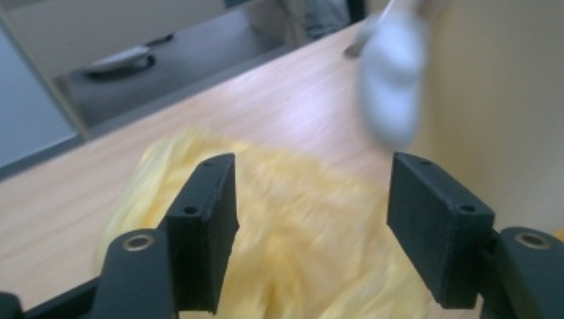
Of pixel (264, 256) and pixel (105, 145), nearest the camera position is pixel (264, 256).
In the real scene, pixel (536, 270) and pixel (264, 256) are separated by 9.7 inches, point to point.
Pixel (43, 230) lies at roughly 14.1 inches from the camera.
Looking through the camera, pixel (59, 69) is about 51.2 inches away.
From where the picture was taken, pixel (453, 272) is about 2.9 inches away.
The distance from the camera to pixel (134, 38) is 54.4 inches.
